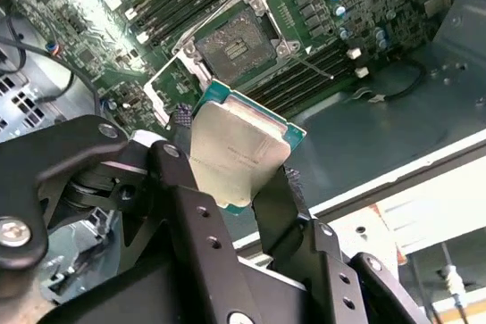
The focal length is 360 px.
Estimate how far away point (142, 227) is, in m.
0.099
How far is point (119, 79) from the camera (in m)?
0.348
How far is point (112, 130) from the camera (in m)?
0.106
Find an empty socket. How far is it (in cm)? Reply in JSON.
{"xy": [233, 50], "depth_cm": 32.7}
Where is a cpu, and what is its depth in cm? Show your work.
Position in the image: (242, 135)
Edge pixels: (191, 126), (272, 174)
Span in pixels = √((272 - 191)² + (174 - 126)²) = 94 px
Actual span ≈ 4.0 cm
Depth = focal length × actual span / span in pixels = 360 × 4.0 / 94 = 15.3 cm
